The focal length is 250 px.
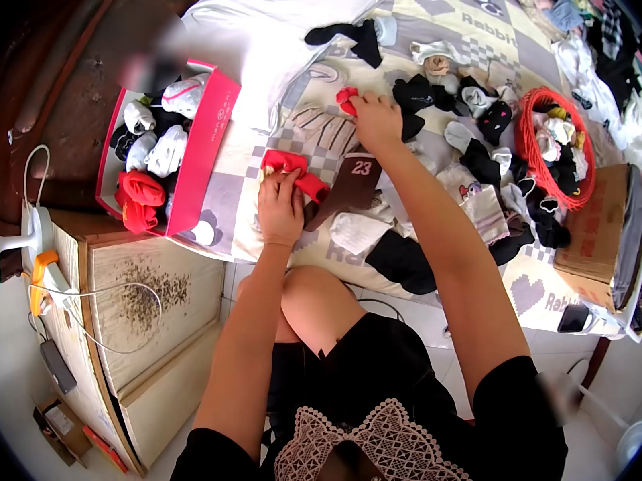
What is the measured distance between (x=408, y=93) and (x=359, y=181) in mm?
216

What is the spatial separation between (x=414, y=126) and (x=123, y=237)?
606 mm

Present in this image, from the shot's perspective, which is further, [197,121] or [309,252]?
[309,252]

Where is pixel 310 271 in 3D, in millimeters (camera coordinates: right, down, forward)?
(-18, 55, 437)

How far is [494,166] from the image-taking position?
0.357 m

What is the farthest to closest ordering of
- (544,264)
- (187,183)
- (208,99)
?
1. (544,264)
2. (187,183)
3. (208,99)

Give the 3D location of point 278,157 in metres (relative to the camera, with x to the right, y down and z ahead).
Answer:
(-0.074, -0.144, 0.411)

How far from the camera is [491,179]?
37.3 cm

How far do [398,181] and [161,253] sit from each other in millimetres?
509

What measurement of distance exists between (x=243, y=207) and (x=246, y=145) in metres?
0.124

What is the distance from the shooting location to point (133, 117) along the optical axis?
0.285 metres

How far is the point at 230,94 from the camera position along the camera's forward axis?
0.368 metres

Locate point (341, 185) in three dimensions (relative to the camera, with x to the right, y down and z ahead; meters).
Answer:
(0.034, -0.090, 0.400)

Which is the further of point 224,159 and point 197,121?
point 224,159

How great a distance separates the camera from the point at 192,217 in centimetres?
44.0

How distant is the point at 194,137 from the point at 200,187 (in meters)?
0.119

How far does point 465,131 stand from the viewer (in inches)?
16.30

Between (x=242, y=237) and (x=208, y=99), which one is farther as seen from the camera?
(x=242, y=237)

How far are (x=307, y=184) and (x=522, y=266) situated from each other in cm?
49.9

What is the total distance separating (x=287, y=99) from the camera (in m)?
0.424

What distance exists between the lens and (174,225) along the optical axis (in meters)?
0.379

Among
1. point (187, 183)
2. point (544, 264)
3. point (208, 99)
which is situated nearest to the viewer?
point (208, 99)

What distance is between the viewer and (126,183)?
30.6cm
